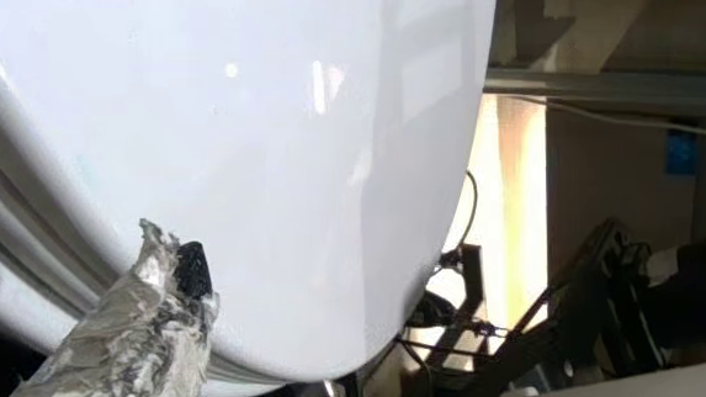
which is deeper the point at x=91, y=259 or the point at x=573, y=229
point at x=573, y=229

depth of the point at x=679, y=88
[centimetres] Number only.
114.1

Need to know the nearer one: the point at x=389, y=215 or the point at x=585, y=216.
point at x=389, y=215

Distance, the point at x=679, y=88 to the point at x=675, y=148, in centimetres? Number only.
9.8

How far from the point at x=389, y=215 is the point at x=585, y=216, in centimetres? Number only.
103.1

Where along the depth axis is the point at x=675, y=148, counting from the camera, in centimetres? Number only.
119.1

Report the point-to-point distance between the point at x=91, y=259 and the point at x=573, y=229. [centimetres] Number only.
120.3

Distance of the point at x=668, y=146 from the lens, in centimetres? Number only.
119.7

